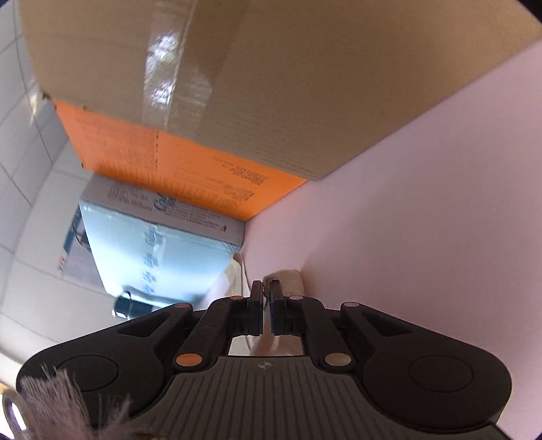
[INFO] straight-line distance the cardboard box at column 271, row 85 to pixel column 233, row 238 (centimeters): 29.7
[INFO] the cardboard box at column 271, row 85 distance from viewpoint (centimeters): 12.4
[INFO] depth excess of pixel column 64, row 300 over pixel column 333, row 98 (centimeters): 178.5
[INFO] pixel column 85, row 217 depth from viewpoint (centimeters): 34.3
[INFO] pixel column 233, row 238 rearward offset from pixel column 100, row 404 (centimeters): 36.5
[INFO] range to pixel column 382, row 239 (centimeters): 13.5
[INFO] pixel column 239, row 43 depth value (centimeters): 9.9
